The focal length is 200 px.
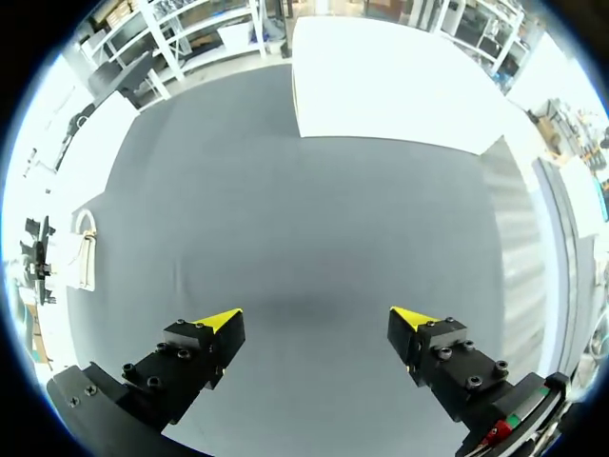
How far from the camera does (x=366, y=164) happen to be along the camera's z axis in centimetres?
28.8

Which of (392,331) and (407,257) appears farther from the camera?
(407,257)

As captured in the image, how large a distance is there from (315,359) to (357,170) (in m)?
0.268

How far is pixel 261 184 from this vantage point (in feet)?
0.929

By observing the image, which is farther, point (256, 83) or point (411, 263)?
point (256, 83)

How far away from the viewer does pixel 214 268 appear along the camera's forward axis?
0.829ft

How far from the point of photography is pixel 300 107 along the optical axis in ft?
0.806

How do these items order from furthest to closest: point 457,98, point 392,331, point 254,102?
point 254,102, point 457,98, point 392,331

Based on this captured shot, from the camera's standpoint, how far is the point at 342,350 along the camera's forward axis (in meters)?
0.222

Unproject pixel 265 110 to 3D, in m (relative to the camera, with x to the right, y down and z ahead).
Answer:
(-0.094, -0.241, 0.327)

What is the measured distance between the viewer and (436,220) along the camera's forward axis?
26.2cm

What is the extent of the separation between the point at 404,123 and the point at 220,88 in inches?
17.38

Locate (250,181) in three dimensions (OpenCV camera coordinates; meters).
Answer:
(-0.096, -0.082, 0.285)

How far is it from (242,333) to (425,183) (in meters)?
0.314

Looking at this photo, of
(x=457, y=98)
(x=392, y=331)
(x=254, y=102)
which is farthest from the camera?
(x=254, y=102)

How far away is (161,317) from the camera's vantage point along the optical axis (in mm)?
233

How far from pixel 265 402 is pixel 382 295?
0.221 meters

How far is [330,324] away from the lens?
23.2 cm

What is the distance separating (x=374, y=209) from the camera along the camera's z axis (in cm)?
26.8

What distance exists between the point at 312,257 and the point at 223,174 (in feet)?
0.642

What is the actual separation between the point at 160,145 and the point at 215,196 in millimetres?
253

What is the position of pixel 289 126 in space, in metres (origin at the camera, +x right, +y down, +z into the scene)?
(-0.044, -0.191, 0.312)

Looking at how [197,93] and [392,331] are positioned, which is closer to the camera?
[392,331]
